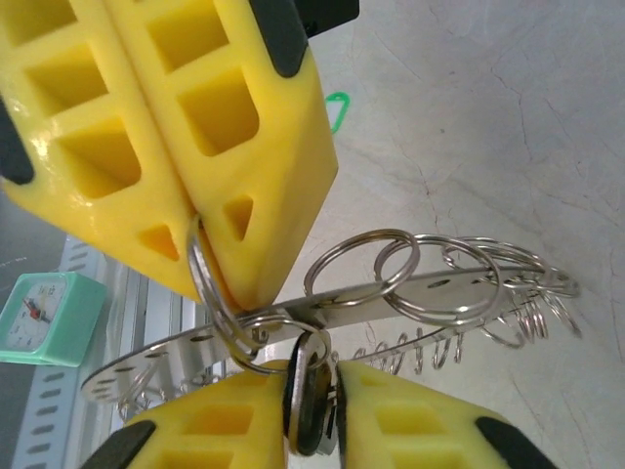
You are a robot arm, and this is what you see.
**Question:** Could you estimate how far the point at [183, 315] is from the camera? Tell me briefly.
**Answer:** It's 26.6 cm away.

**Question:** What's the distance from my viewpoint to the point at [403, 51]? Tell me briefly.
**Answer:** Maybe 32.9 cm.

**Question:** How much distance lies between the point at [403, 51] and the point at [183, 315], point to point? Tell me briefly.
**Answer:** It comes to 28.0 cm.

